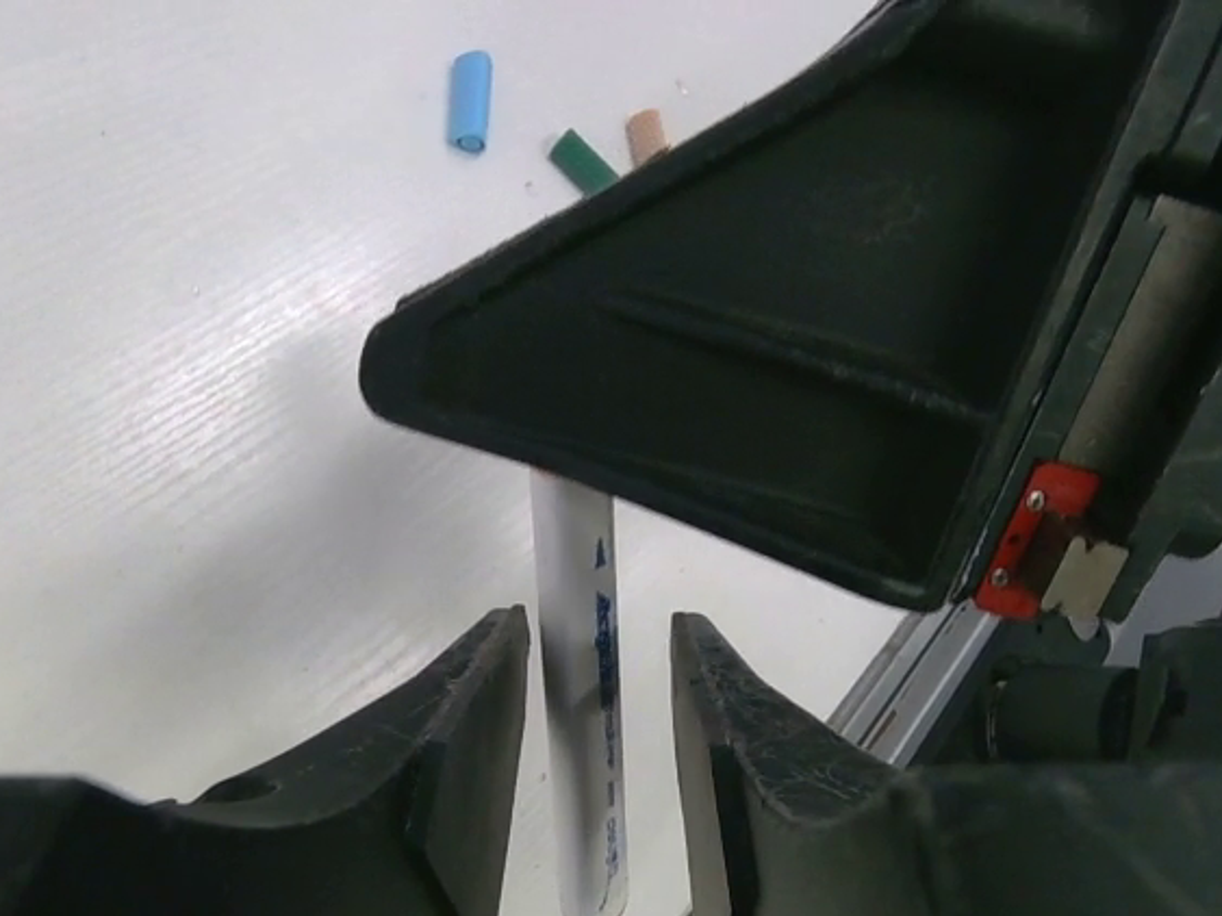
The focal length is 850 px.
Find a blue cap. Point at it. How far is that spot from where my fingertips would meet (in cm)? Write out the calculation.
Where the fingertips would meet: pixel (597, 625), depth ~ 14.9 cm
Blue cap: pixel (467, 120), depth ~ 27.8 cm
Ahead = object depth - fingertip depth = 27.8 - 14.9 = 12.9 cm
Right of the fingertips ~ -4.8 cm
Down from the fingertips ~ -15.2 cm
Straight-line distance = sqrt(ahead**2 + right**2 + down**2) = sqrt(12.9**2 + (-4.8)**2 + (-15.2)**2) = 20.5 cm
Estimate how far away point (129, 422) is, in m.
0.223
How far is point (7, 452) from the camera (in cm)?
20.7
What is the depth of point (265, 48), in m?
0.250
